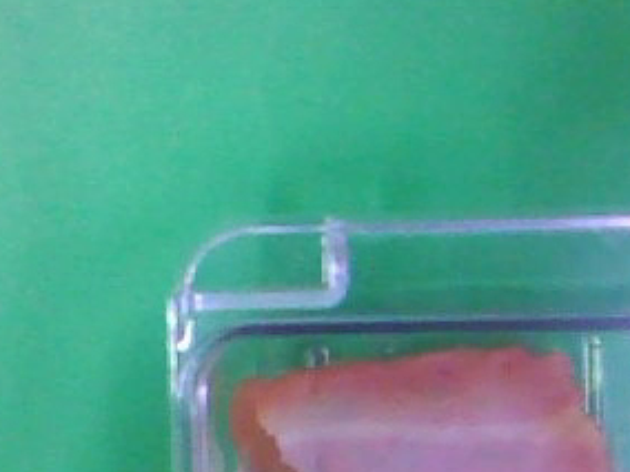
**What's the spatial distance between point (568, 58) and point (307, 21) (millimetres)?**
About 43 millimeters

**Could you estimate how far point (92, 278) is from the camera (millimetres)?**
About 184 millimeters

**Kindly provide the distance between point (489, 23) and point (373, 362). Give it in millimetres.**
About 58 millimeters

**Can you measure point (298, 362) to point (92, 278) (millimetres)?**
About 37 millimeters

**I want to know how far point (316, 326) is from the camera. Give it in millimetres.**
About 180 millimeters

